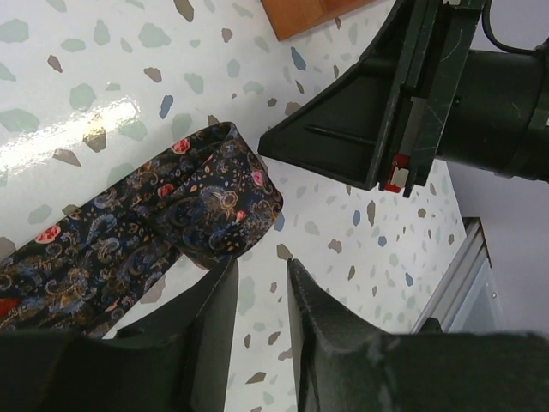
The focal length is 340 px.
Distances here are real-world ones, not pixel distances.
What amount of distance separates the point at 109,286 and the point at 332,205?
0.198 meters

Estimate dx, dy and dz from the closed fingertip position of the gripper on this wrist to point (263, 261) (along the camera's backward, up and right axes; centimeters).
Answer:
(-10.9, -1.6, -0.4)

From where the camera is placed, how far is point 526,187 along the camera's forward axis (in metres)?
0.455

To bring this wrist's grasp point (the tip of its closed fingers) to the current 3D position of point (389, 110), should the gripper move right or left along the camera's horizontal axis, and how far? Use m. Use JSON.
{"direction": "right", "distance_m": 0.061}

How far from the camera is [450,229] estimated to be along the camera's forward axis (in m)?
0.471

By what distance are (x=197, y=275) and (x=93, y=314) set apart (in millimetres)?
66

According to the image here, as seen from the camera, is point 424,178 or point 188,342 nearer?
point 188,342

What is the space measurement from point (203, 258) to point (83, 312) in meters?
0.065

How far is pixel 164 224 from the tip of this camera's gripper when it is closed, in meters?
0.055

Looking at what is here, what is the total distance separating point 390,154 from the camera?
6.70 inches

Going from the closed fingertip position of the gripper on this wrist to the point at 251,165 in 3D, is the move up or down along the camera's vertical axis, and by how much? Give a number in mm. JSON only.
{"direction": "up", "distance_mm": 48}

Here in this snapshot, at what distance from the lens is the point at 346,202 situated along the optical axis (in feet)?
1.064

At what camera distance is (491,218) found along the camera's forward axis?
510mm

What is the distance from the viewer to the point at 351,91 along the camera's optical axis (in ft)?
0.589

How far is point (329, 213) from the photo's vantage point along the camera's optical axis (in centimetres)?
30.8

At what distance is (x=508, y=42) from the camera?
38.1 cm

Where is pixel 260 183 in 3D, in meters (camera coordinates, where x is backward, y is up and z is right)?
(-0.184, 0.014, -0.011)

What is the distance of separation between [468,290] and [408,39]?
0.456 m

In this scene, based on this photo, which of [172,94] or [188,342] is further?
[172,94]

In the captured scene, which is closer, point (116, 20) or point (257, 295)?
point (116, 20)

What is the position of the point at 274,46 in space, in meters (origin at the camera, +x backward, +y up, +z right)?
(-0.267, 0.130, -0.005)

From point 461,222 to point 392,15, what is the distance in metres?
0.420

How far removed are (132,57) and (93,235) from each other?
106 mm

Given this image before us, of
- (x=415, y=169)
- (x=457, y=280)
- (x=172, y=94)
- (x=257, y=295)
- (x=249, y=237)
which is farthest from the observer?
(x=457, y=280)

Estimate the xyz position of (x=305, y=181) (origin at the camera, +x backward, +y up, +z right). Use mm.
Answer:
(-288, 23, 22)

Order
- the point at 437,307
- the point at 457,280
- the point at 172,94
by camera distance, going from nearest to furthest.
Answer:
the point at 172,94 → the point at 437,307 → the point at 457,280

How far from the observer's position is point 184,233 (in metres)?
0.168
